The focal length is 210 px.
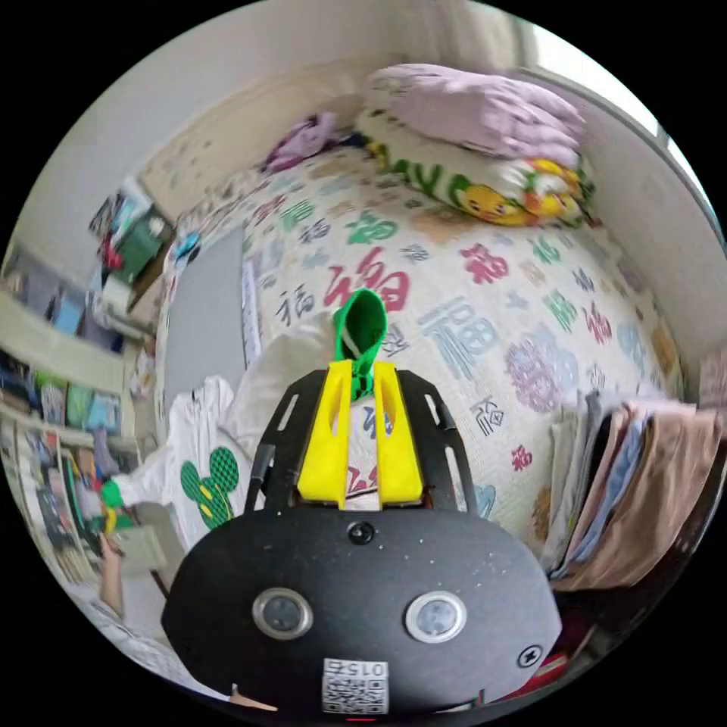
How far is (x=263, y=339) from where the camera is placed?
665 mm

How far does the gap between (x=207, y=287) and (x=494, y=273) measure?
1.24m

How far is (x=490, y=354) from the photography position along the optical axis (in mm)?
476

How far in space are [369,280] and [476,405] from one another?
466mm

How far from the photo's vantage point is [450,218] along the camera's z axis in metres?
0.61

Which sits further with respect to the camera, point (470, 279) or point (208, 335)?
point (208, 335)

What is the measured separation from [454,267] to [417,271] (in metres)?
0.12

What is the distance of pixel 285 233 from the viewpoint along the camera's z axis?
0.79 meters

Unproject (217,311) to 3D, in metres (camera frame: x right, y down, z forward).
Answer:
(-0.617, -0.262, 0.776)

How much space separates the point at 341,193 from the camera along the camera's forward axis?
78.5 centimetres

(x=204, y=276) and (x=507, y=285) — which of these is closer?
(x=507, y=285)

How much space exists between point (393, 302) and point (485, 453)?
1.516 ft

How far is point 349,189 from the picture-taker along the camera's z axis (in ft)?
2.56

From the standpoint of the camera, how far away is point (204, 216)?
1.07 meters

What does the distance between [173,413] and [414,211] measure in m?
1.31

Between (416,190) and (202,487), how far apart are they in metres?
1.46

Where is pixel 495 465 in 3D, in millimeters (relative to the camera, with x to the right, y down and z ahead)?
(322, 220, 412)

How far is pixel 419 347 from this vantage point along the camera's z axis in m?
0.53

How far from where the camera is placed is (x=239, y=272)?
80.6cm

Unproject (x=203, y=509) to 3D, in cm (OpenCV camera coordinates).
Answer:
(-59.8, 52.3, 57.0)

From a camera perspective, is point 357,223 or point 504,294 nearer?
point 504,294
